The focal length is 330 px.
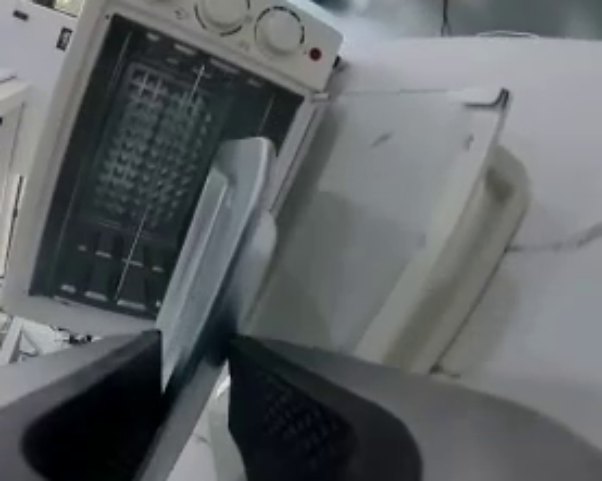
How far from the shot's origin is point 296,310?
32.2 cm

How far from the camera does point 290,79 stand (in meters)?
0.313

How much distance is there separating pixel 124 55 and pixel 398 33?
1.520m

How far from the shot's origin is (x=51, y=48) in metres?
2.704

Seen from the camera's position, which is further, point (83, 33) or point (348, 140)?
point (348, 140)

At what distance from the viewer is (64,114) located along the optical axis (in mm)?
224

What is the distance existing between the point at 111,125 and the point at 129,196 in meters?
0.080

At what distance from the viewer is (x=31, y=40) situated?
8.319 feet

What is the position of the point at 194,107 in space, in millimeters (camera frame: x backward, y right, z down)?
(-308, -106, -137)

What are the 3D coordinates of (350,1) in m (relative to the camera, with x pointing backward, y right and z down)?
(-1.721, 0.385, -1.405)

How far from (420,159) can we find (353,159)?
0.074 metres

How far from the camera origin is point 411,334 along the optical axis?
0.622 feet

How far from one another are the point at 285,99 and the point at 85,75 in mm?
212

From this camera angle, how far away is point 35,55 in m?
2.656

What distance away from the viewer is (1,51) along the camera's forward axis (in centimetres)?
240.9

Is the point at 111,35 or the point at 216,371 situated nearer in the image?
the point at 216,371

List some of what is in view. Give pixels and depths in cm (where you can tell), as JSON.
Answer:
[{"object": "oven", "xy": [172, 146], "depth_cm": 31.4}, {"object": "tray", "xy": [205, 264]}]
